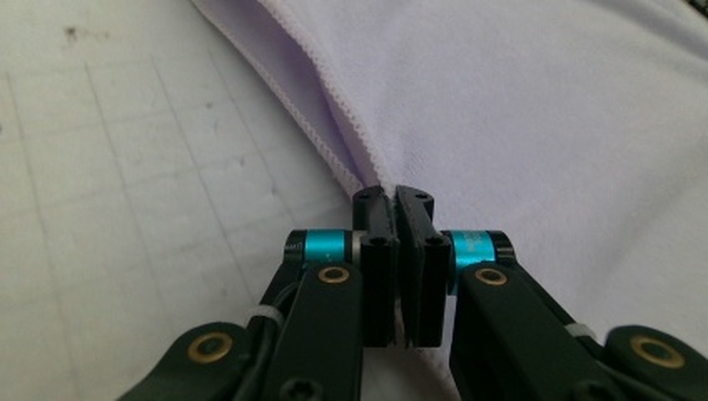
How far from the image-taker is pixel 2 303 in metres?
0.080

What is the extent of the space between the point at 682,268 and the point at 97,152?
223mm

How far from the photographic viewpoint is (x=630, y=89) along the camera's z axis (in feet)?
0.744

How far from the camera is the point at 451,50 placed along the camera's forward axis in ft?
0.604

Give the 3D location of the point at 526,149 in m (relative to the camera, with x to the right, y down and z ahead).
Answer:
(0.079, -0.023, 0.165)

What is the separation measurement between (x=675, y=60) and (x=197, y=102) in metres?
0.335

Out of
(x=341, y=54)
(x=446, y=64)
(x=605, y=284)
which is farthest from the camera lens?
(x=446, y=64)

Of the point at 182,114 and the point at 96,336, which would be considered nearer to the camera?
the point at 96,336

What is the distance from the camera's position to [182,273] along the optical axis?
94 mm

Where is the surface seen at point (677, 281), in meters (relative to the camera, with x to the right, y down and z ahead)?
(0.130, 0.033, 0.145)

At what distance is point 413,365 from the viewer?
8.4 cm

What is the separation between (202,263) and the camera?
3.82 inches

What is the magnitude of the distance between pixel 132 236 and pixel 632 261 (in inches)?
6.95

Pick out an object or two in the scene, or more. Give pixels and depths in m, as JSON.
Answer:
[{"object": "lilac towel", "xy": [536, 109], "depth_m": 0.184}]

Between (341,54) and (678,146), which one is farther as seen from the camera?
(678,146)

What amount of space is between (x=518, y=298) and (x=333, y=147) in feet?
0.219

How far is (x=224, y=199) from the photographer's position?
0.355 ft

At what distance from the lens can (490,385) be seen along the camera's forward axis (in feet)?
0.210
